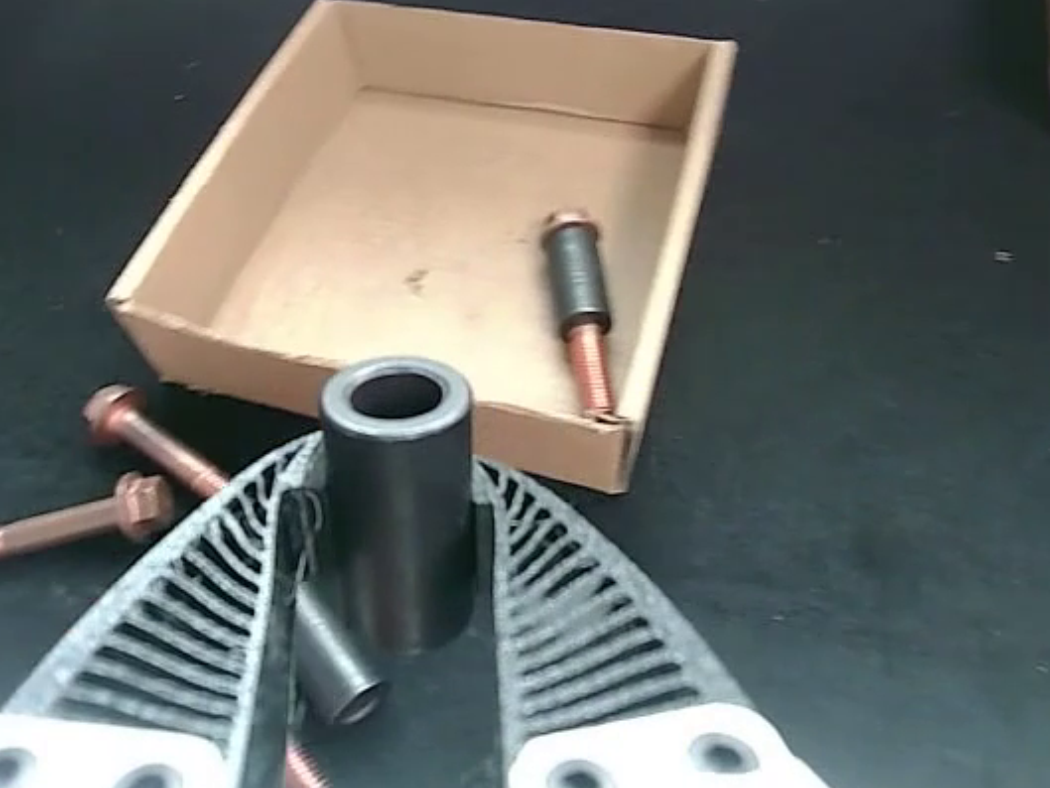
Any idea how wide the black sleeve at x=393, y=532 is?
Roughly 2.0 centimeters.
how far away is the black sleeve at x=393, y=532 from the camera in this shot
Close to 11.4 centimeters.
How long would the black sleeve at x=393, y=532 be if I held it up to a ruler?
I'd put the black sleeve at x=393, y=532 at 4.1 centimeters.
